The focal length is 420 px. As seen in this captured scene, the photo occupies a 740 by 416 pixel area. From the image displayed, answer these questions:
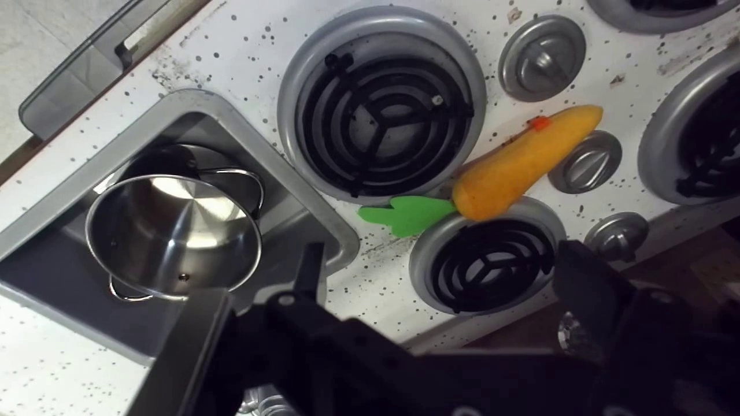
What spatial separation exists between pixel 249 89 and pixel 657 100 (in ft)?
0.91

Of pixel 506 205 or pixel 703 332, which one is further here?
pixel 506 205

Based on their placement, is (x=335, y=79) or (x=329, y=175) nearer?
(x=335, y=79)

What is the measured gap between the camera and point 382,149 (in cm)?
28.7

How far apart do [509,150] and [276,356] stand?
22.7 cm

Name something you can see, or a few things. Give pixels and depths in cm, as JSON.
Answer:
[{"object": "knob", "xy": [589, 166], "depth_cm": 31.1}, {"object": "stove", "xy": [630, 104], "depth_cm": 29.7}]

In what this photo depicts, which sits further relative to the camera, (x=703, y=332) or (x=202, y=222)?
(x=202, y=222)

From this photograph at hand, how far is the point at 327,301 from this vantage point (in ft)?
1.25

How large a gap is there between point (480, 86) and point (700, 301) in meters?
0.22

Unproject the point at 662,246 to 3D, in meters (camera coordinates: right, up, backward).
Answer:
(0.270, -0.035, -0.392)

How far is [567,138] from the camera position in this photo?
0.28 metres

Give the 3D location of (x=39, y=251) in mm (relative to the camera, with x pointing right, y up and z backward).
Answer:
(-262, -34, -338)

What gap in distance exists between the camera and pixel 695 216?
1.222 feet

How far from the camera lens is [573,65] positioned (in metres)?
0.27

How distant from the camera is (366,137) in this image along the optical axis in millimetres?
280

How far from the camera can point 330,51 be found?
242 millimetres

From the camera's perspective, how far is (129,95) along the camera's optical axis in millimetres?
254

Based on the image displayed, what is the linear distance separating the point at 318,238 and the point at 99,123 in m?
0.17
